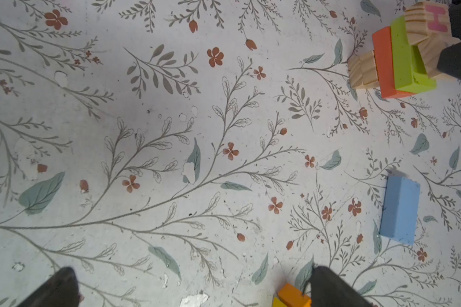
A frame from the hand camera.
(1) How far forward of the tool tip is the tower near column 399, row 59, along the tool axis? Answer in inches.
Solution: Roughly 6.3 in.
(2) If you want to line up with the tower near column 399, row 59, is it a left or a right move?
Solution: Right.
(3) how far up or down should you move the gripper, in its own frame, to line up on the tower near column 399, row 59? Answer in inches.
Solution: 2.0 in up.
